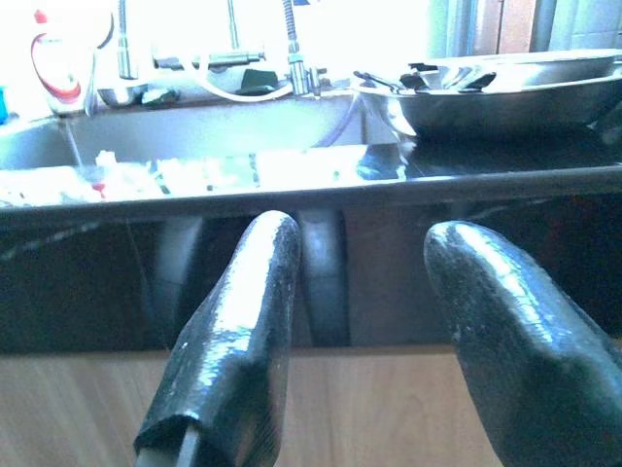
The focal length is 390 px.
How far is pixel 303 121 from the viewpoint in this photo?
64.5cm

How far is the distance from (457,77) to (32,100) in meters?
0.73

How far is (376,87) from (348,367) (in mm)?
210

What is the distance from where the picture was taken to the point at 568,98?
0.693 feet

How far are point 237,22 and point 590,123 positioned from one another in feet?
1.79

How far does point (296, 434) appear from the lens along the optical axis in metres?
0.31

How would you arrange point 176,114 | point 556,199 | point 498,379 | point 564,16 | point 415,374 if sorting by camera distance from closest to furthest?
point 498,379
point 556,199
point 415,374
point 564,16
point 176,114

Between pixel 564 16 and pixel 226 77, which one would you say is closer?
pixel 564 16

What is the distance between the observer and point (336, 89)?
550 millimetres

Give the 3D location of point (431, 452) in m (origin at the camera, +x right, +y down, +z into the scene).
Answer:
(0.093, 0.178, 0.303)

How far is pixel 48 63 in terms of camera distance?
0.65 metres

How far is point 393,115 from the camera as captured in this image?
0.859 ft

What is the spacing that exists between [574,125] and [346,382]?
222 mm

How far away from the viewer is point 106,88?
67.7 centimetres

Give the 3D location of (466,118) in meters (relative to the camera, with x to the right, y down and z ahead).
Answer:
(0.092, -0.064, 0.232)

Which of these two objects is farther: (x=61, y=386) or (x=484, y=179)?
(x=61, y=386)

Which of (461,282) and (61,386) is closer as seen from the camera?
(461,282)

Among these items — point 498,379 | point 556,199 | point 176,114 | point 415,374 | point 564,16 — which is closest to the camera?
point 498,379

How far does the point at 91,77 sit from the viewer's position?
2.191 ft

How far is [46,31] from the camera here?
644mm

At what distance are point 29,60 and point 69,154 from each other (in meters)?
0.17

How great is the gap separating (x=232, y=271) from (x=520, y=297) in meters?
0.05

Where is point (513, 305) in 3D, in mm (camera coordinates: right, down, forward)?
(33, 13, 63)
